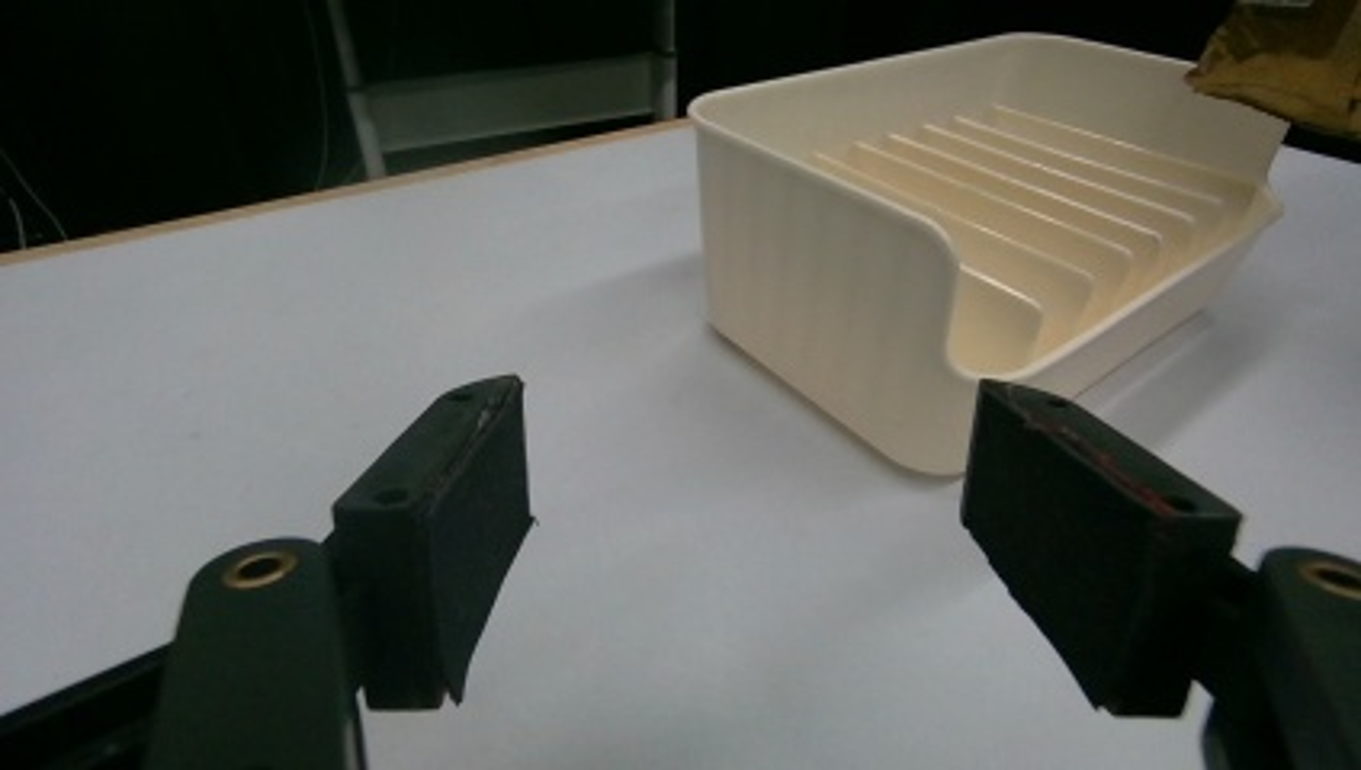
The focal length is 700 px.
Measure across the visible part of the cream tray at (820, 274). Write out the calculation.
Real size: about 24.5 cm
Edge pixels: (707, 307), (1275, 196)
Size in pixels = sqrt((1275 - 707)^2 + (307 - 196)^2) = 579 px
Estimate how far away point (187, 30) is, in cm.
125.9
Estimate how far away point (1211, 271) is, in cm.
27.2
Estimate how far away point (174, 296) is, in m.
0.31
